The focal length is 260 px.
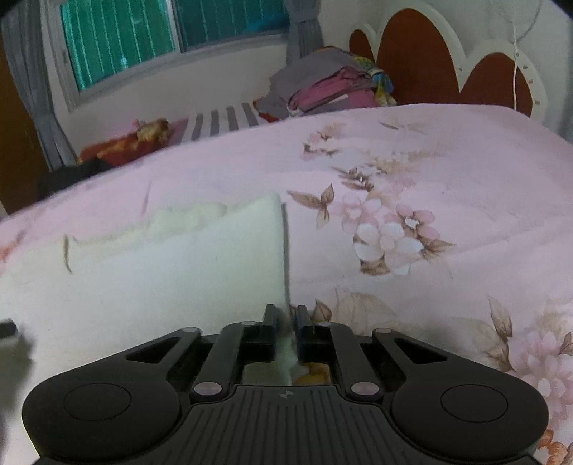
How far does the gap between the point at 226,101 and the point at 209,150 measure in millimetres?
1481

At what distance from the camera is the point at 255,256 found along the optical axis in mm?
208

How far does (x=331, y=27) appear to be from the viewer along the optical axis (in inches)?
51.30

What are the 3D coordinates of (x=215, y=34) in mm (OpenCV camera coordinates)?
(-445, -1387, 1281)

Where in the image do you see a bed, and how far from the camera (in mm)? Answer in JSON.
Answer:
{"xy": [447, 150], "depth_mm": 308}

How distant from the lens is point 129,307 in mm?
184

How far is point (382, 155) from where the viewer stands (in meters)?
0.308

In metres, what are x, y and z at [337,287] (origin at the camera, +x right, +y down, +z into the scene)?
(0.039, 0.030, 0.188)

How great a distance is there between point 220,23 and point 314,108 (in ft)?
3.328

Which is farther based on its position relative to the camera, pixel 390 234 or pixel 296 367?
pixel 390 234

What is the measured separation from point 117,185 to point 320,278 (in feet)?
1.126

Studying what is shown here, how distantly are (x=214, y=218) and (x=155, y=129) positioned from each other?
113.0 centimetres

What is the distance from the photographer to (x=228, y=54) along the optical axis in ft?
4.493

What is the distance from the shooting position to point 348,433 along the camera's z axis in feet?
0.138

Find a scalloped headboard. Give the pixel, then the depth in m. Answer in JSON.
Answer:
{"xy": [423, 60], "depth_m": 0.846}

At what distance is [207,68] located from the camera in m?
1.397

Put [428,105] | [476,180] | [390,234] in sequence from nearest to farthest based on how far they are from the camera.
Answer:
[390,234], [476,180], [428,105]

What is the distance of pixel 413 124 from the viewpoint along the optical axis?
37.5cm

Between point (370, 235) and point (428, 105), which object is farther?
point (428, 105)
